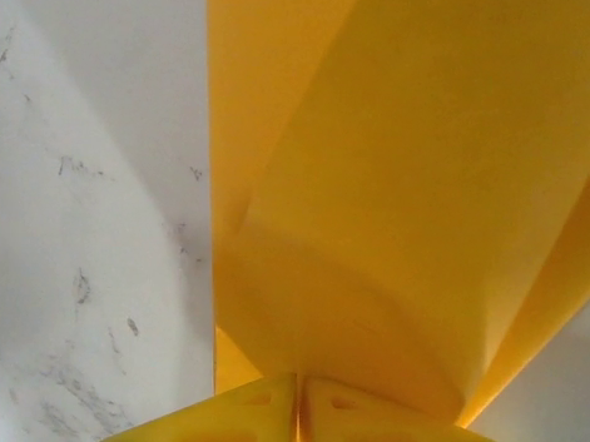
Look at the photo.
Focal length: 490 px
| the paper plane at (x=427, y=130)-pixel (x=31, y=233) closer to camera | The paper plane at (x=427, y=130) |
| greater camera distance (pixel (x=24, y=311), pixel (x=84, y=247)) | Pixel (x=24, y=311) |
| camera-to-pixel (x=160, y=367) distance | 128 mm |
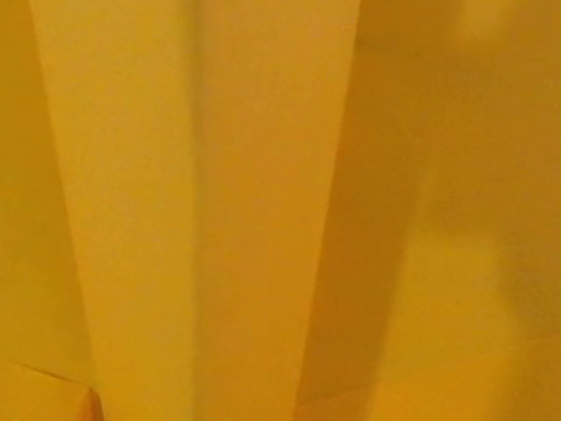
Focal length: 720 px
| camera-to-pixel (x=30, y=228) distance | 81 mm |
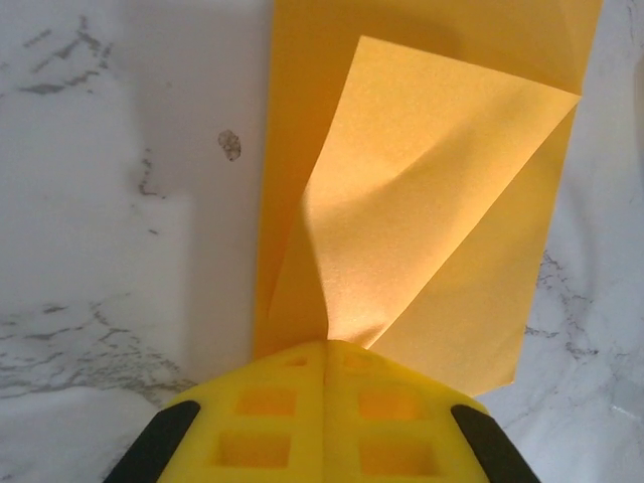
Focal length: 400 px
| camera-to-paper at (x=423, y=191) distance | 94 mm |
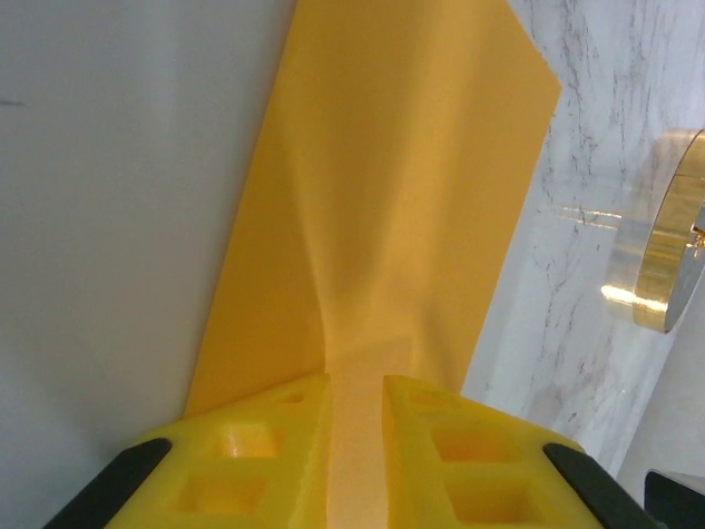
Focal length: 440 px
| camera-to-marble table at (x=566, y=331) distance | 210 mm |
